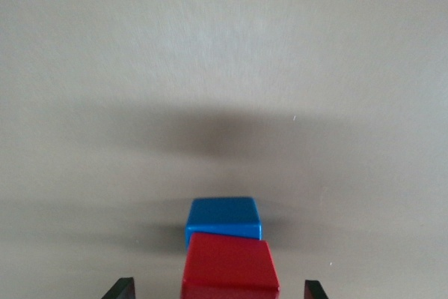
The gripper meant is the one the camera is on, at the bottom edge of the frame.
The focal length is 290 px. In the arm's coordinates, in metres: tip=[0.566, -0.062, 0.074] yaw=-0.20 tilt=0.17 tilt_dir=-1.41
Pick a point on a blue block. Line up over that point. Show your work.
Blue block: at (233, 216)
Spot straight below the gripper: (222, 286)
Error right in the image ≈ 0.009 m
Error up in the image ≈ 0.023 m
Image right, in the arm's axes = (cos(yaw), sin(yaw)) = (cos(-0.20), sin(-0.20)) = (0.980, -0.199)
Image up, in the arm's axes = (-sin(yaw), cos(yaw)) = (0.199, 0.980)
Move = error right * image right + error up * image up = 0.009 * (0.980, -0.199) + 0.023 * (0.199, 0.980) = (0.013, 0.021) m
New position = tip + move = (0.566, -0.062) + (0.013, 0.021) = (0.579, -0.041) m
Length of the move = sqrt(0.013^2 + 0.021^2) = 0.025 m
Lined up before moving (within 0.02 m)? 0.025 >= 0.02, so no
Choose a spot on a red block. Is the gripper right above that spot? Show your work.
Red block: at (229, 290)
Spot straight below the gripper: (222, 286)
Error right in the image ≈ 0.004 m
Error up in the image ≈ 0.012 m
Image right, in the arm's axes = (cos(yaw), sin(yaw)) = (cos(-0.20), sin(-0.20)) = (0.980, -0.199)
Image up, in the arm's axes = (-sin(yaw), cos(yaw)) = (0.199, 0.980)
Move = error right * image right + error up * image up = 0.004 * (0.980, -0.199) + 0.012 * (0.199, 0.980) = (0.006, 0.011) m
New position = tip + move = (0.566, -0.062) + (0.006, 0.011) = (0.572, -0.051) m
Length of the move = sqrt(0.006^2 + 0.011^2) = 0.013 m
Lined up (within 0.02 m)? 0.013 < 0.02, so yes
